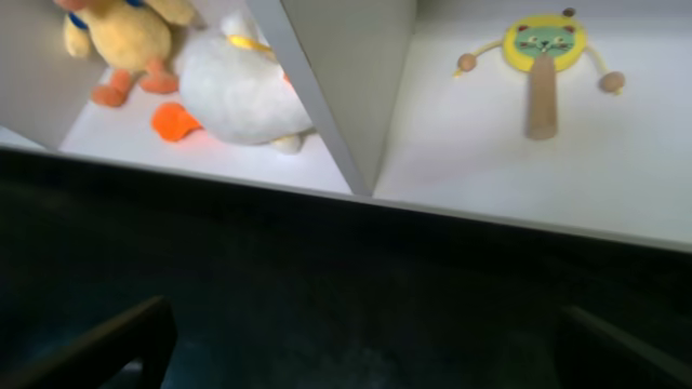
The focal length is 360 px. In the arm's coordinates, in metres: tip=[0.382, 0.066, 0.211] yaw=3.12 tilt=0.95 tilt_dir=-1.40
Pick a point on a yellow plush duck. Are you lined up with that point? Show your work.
Yellow plush duck: at (123, 25)
Spot straight below the gripper: (408, 341)
Gap right in the picture ≈ -0.218 m
Gap up in the picture ≈ 0.242 m
Picture right, in the arm's axes = (cos(yaw), sin(yaw)) = (cos(3.12), sin(3.12)) = (-1.000, 0.022)
Picture up, in the arm's axes = (-sin(yaw), cos(yaw)) = (-0.022, -1.000)
Move = gap right × picture right + gap up × picture up = -0.218 × (-1.000, 0.022) + 0.242 × (-0.022, -1.000) = (0.213, -0.247) m
Goal = tip + move = (0.382, 0.066) + (0.213, -0.247) = (0.595, -0.181) m
Distance to move = √(0.213² + (-0.247)²) = 0.326 m
Lined up (within 0.02 m)? 0.326 ≥ 0.02, so no
